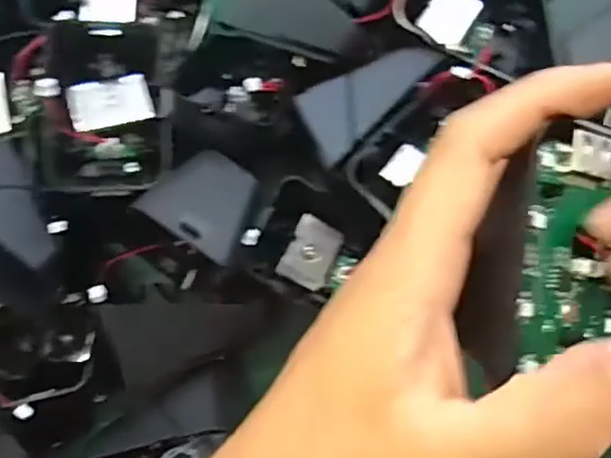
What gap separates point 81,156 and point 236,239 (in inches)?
2.75

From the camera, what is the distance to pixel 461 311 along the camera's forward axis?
151mm

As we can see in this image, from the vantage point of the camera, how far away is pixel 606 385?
0.13m

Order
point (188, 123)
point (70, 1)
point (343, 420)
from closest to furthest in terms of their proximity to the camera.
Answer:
point (343, 420), point (188, 123), point (70, 1)

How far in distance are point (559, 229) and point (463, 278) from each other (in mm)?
30

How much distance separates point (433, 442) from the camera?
13.4 centimetres

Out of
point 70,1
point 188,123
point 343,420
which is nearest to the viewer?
point 343,420

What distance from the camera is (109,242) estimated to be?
11.39 inches

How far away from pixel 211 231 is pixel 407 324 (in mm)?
106

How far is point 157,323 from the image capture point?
0.29 m

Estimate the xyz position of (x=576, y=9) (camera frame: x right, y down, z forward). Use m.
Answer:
(0.107, -0.087, 0.255)

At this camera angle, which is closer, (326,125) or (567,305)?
(567,305)

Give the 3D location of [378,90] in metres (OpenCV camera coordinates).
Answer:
(0.029, -0.055, 0.254)

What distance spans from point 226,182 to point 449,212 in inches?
4.46

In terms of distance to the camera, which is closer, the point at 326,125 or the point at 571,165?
the point at 571,165

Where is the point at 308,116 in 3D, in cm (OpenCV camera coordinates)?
(0.1, -4.5, 25.9)

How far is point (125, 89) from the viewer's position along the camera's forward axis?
0.26m

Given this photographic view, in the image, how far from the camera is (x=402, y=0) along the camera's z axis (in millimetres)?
252

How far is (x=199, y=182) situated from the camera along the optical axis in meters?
0.24

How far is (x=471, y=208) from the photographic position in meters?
0.15

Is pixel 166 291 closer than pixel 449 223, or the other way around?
pixel 449 223

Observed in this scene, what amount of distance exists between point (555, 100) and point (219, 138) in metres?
0.13

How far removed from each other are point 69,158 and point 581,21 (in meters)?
0.21
